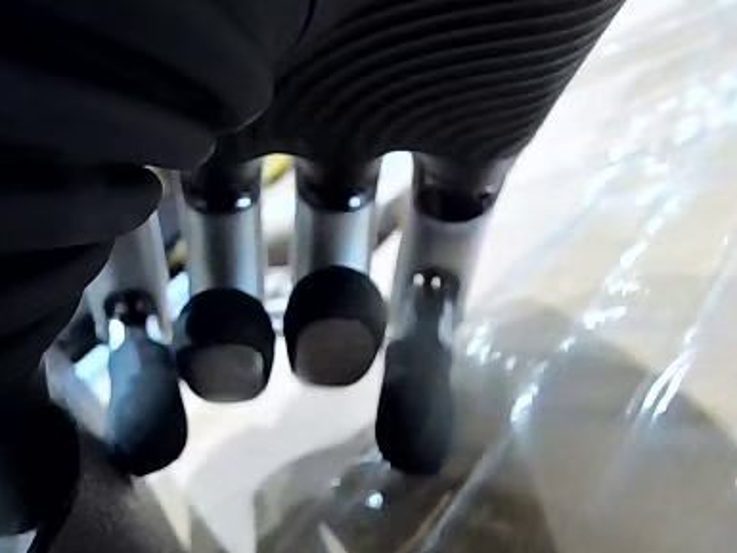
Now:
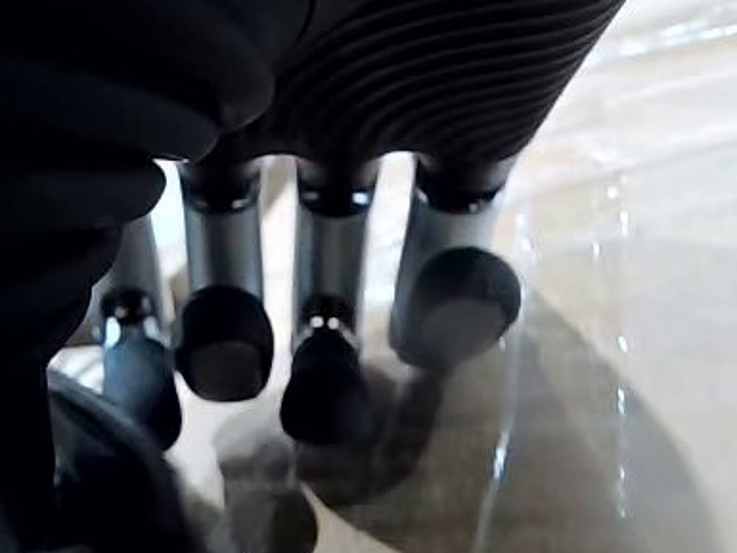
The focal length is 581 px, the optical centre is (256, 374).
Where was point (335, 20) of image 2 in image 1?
on the gripper
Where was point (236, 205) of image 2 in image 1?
on the gripper
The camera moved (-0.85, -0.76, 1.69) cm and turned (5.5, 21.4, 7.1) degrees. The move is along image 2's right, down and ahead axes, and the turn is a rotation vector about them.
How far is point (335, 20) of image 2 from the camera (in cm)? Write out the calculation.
Match in image 1: it moves with the camera, so can't triangulate
Depth ≈ 6.8 cm
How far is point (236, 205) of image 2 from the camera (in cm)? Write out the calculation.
Match in image 1: it moves with the camera, so can't triangulate
Depth ≈ 11.6 cm
